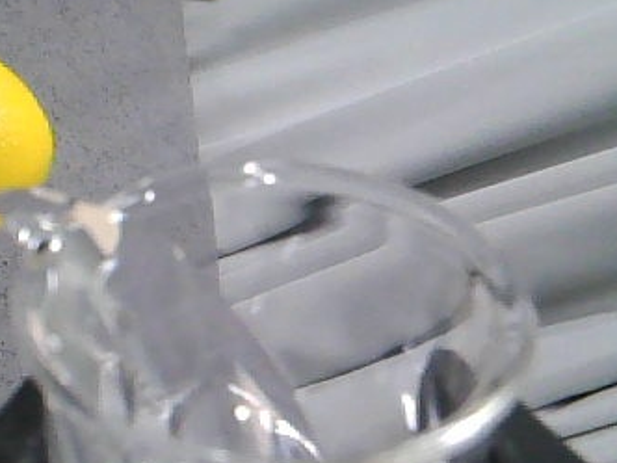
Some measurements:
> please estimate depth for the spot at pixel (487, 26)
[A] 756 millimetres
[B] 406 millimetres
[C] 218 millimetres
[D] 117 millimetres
[A]
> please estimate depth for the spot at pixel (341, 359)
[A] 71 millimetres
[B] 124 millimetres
[B]
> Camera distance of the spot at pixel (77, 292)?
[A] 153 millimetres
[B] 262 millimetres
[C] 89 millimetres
[C]
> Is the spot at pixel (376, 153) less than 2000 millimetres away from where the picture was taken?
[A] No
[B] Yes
[B]
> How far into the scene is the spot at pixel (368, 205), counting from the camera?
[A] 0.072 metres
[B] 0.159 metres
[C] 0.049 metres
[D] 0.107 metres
[B]
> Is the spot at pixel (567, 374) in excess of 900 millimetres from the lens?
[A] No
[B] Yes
[A]
